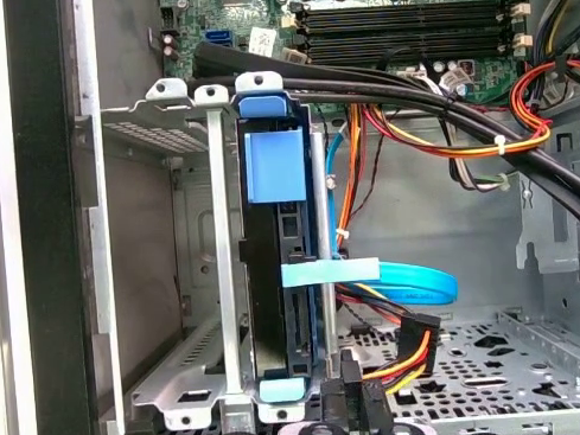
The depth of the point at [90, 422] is 17 centimetres.
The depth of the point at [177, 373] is 21 centimetres.
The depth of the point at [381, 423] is 12 centimetres.
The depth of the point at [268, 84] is 17 centimetres.
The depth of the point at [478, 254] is 33 centimetres.
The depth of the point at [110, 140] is 23 centimetres.
